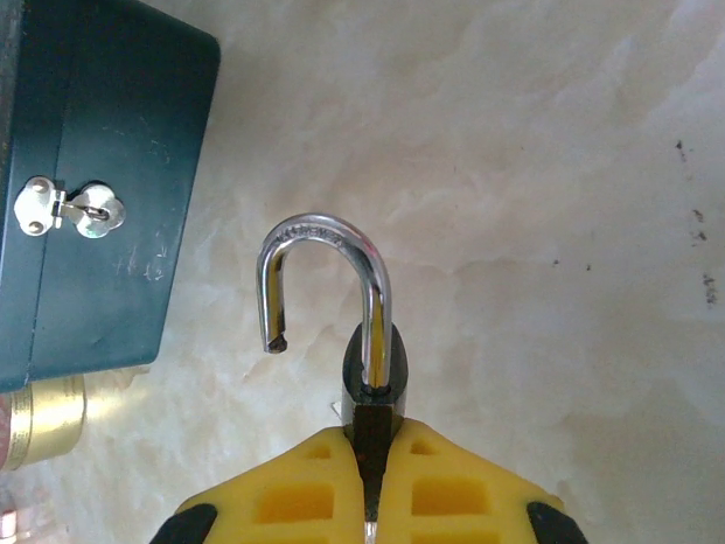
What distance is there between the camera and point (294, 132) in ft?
0.588

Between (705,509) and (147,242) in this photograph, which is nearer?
(705,509)

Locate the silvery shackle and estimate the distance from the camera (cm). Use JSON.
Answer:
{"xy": [377, 301], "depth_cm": 8.2}

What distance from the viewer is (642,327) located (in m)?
0.109

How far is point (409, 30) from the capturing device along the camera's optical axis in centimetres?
14.8

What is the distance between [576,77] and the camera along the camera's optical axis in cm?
11.8

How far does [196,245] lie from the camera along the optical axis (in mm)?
219

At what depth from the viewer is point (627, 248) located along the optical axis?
0.364 ft

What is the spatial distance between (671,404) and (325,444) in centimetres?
8.2

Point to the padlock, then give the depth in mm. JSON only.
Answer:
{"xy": [371, 381], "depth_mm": 86}

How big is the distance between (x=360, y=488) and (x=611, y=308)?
80 mm

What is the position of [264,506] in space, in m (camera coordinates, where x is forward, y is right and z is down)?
(0.068, -0.015, 0.035)

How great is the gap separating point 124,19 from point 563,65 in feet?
0.512

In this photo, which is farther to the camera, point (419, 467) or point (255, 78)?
point (255, 78)

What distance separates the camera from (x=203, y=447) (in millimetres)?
216

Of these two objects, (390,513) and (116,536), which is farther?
(116,536)

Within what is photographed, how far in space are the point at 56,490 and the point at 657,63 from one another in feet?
1.373

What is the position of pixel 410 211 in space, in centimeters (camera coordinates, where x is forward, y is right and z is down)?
(14.8, 1.5, -1.9)

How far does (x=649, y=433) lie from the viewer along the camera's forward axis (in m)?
0.108
